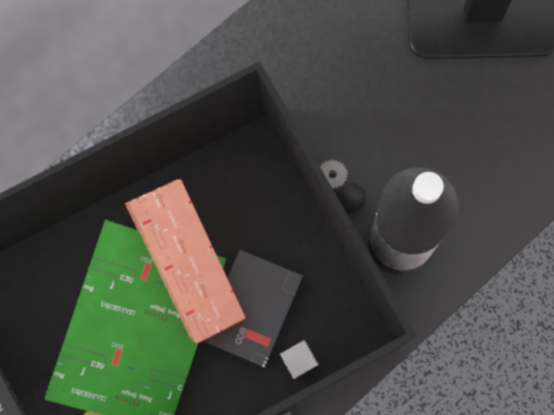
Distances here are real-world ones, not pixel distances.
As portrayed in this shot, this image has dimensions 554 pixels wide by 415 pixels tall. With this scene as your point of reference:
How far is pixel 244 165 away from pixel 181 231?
206 millimetres

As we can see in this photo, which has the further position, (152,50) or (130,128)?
(152,50)

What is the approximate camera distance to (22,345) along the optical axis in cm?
111.8

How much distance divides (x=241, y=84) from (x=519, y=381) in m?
1.248

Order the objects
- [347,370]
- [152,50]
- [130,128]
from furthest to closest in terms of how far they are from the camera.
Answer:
[152,50] > [130,128] > [347,370]

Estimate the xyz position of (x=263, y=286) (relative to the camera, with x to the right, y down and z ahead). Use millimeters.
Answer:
(-19, 109, 1089)

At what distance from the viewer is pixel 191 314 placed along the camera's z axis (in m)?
0.998

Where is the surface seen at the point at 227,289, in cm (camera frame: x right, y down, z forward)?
(-6.4, 10.5, 101.0)

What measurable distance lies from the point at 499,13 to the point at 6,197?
741 millimetres

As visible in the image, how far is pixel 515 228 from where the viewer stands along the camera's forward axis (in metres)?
1.125

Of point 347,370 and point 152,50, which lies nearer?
point 347,370

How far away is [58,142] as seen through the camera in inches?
58.84

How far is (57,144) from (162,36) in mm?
284

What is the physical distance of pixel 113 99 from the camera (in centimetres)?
151.8

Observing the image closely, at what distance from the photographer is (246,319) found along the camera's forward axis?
107.9 cm

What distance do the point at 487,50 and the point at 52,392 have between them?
0.783 metres

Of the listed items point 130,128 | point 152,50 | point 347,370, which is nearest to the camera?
point 347,370

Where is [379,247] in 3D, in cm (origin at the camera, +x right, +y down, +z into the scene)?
(13.3, 5.2, 102.2)

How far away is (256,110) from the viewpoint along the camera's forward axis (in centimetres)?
114.7

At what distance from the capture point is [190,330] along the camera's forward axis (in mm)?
997

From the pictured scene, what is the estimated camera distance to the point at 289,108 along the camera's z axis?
118.6 cm

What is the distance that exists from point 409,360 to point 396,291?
2.964ft
